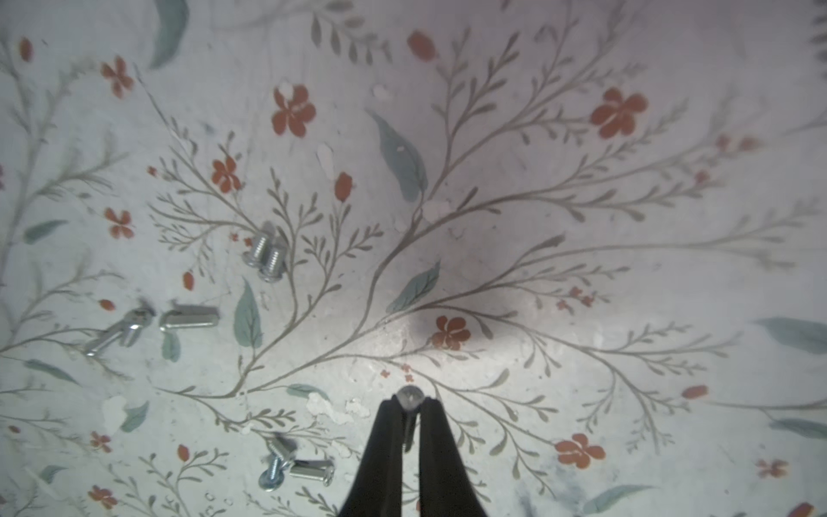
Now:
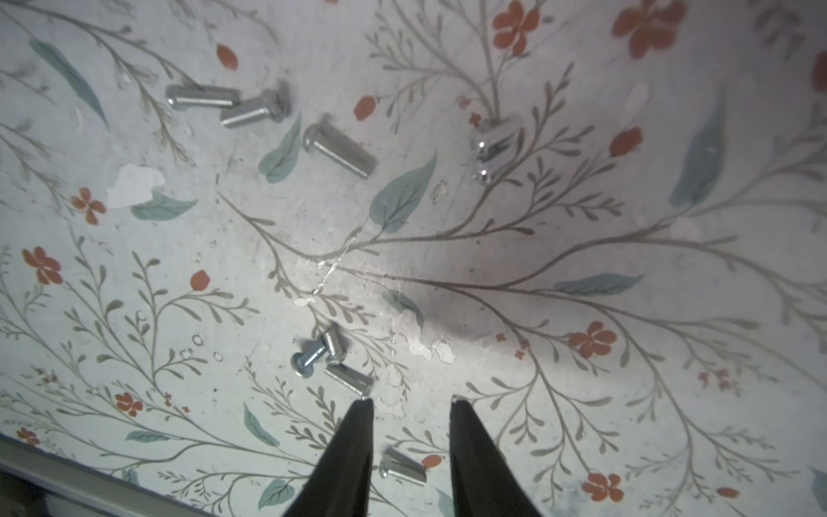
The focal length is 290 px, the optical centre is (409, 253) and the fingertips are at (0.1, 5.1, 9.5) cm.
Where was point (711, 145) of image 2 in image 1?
[397, 146]
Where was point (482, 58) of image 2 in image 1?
[223, 204]
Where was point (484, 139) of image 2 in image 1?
[257, 251]
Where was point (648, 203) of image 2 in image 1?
[394, 211]
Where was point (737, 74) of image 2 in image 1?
[369, 94]
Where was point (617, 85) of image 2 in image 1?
[307, 158]
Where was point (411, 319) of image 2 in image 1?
[318, 398]
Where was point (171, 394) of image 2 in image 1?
out of view
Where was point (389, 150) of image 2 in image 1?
[219, 295]
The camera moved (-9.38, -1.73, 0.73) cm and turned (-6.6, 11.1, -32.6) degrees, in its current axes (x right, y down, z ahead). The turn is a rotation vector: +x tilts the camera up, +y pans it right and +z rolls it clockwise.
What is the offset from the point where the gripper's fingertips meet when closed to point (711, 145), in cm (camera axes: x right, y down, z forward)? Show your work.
In image 1: (397, 146)
Lens distortion: small
Corrected for the turn = (397, 146) rotated by (6.6, -11.1, 32.6) degrees = (414, 102)
Parallax in x = 414 − 711 = -297 px
Pixels from centre = 414 − 409 = 5 px
Depth = (focal length × move right − pixels from centre × move ahead) ÷ parallax = (290 × (-9.38) − 5 × 0.73) ÷ (-297) = (-2720.2 − 3.65) ÷ (-297) = -2723.85 ÷ (-297) = 9.2 cm
Right of the camera ≈ 9.6 cm
Down from the camera ≈ -3.2 cm
Offset = (right, down, depth) − fingertips = (9.6, -3.2, 9.2) − (0.1, 5.1, 9.5) = (9.5, -8.3, -0.3) cm
Is that point where the fingertips would close? no
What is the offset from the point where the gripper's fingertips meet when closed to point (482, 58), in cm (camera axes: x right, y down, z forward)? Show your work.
In image 1: (223, 204)
Lens distortion: small
Corrected for the turn = (223, 204) rotated by (6.6, -11.1, 32.6) degrees = (204, 30)
Parallax in x = 204 − 482 = -278 px
Pixels from centre = 204 − 409 = -205 px
Depth = (focal length × move right − pixels from centre × move ahead) ÷ parallax = (290 × (-9.38) − (-205) × 0.73) ÷ (-278) = (-2720.2 − (-149.65)) ÷ (-278) = -2570.55 ÷ (-278) = 9.2 cm
Right of the camera ≈ 2.3 cm
Down from the camera ≈ -5.8 cm
Offset = (right, down, depth) − fingertips = (2.3, -5.8, 9.2) − (0.1, 5.1, 9.5) = (2.2, -10.9, -0.3) cm
Is that point where the fingertips would close? no
